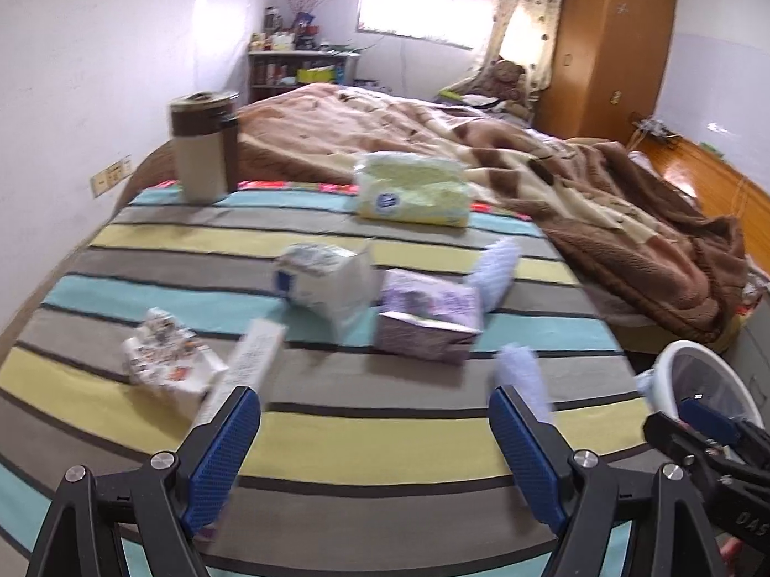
> Can you estimate how far the crumpled wrapper @ (170, 352) is from the brown-and-cream flask @ (203, 147) (inches)? Return JSON.
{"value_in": 9.8}
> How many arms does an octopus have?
An octopus has eight arms.
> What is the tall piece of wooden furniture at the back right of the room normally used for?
Storing clothes
> Determine the distance from the tissue pack @ (413, 186) to the striped bed cover @ (380, 440). [inches] Return JSON.
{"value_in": 11.6}
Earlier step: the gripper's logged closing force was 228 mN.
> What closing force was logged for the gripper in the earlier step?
228 mN
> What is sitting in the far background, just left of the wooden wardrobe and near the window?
It is a brown teddy bear.
> Tell me how far into the scene the tissue pack @ (413, 186) sits, measured from the camera. [inches] Return JSON.
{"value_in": 15.2}
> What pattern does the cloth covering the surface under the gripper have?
Stripes
